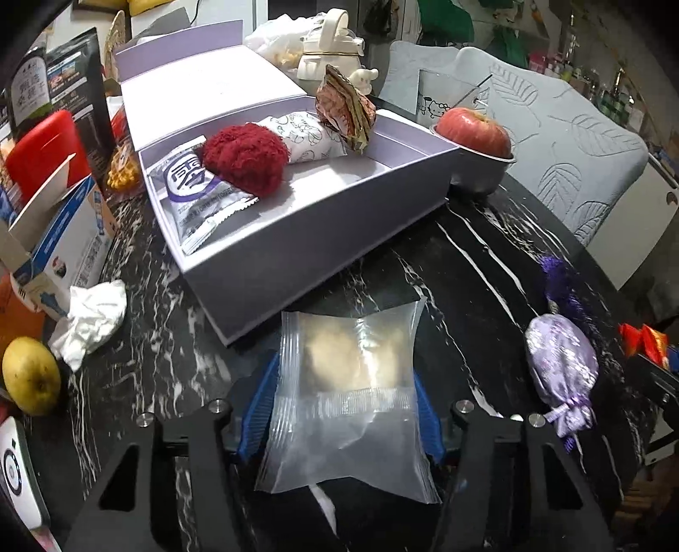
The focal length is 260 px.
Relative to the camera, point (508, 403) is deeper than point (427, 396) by 2.6 cm.
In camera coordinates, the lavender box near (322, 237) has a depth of 13.4 cm.
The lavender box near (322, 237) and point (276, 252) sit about 2.8 cm from each other.
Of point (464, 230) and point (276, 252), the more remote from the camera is point (464, 230).
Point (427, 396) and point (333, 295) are 8.4 cm apart.
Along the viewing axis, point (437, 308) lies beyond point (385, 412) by 4.0 cm.
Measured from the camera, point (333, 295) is 15.5 cm away.
